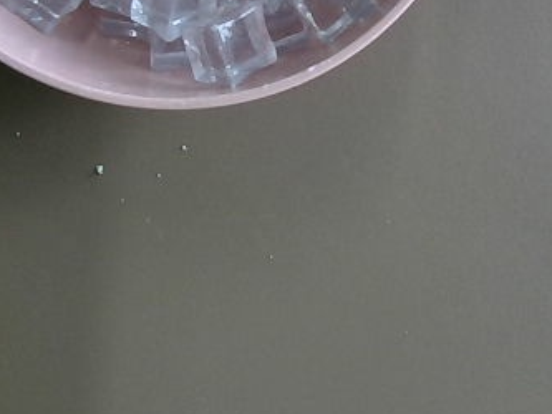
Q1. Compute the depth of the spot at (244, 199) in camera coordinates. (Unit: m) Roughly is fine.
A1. About 0.34 m from the camera.

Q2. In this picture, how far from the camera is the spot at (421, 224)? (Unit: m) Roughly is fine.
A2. Depth: 0.35 m.

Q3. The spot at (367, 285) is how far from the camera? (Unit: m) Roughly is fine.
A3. The camera is 0.35 m from the spot at (367, 285).

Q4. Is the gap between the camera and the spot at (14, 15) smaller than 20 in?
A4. yes

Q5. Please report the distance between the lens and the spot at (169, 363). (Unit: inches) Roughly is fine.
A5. The camera is 14 in from the spot at (169, 363).

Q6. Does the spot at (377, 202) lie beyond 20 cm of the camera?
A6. yes

